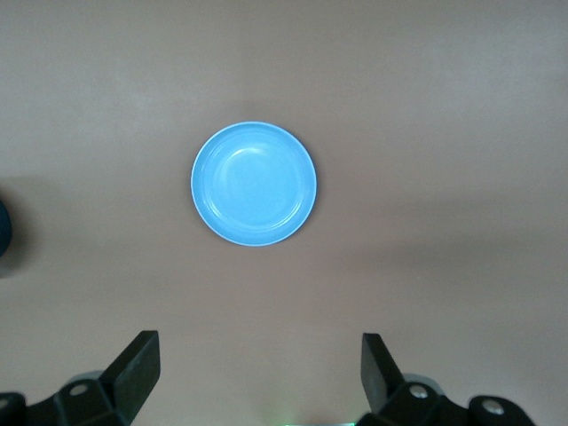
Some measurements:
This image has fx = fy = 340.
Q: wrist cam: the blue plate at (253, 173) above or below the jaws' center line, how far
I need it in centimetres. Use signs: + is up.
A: +8.0
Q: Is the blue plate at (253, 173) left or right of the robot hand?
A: left
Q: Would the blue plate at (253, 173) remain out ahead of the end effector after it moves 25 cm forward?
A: Yep.
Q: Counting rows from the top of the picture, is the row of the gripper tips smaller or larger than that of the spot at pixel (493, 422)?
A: Smaller.
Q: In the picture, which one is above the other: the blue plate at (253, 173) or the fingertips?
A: The blue plate at (253, 173).
